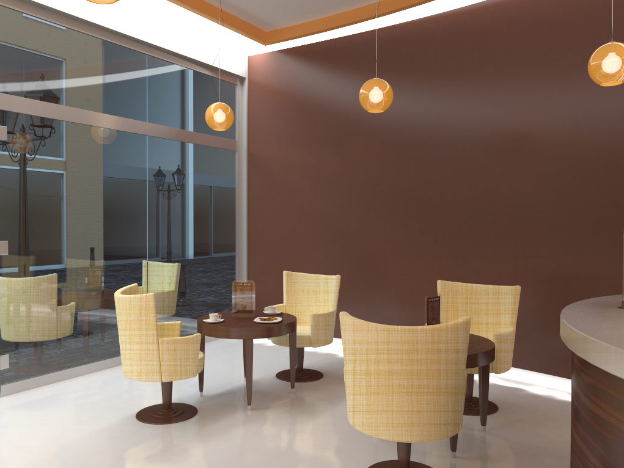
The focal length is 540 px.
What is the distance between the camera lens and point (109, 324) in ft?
18.6

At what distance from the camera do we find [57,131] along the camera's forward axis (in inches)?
202

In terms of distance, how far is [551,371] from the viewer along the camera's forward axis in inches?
201

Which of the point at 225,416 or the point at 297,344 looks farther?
the point at 297,344

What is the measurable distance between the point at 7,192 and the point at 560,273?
16.5ft

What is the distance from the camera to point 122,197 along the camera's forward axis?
19.0 ft

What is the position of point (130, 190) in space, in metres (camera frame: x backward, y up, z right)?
(-5.87, 0.47, -1.97)

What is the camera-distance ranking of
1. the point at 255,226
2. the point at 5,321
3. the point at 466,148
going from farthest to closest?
the point at 255,226 > the point at 466,148 > the point at 5,321

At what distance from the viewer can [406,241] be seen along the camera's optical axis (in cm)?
615

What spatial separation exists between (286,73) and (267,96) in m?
0.40

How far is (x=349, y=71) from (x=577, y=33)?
2.57 meters

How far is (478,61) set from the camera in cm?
558

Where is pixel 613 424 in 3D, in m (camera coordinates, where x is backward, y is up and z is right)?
(-1.97, -0.69, 1.09)

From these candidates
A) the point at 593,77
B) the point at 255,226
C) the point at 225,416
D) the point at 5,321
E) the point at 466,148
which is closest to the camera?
the point at 593,77

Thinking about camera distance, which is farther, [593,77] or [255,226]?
[255,226]

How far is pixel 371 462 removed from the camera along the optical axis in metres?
3.46

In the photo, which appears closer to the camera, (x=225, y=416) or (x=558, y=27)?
(x=225, y=416)

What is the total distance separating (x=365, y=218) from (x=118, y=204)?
2.78 m

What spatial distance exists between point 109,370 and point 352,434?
115 inches

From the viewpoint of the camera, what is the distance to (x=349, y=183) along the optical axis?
259 inches

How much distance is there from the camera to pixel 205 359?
6.04 meters

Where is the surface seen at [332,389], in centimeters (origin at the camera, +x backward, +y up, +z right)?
(-497, -143, 19)

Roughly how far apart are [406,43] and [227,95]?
2461mm
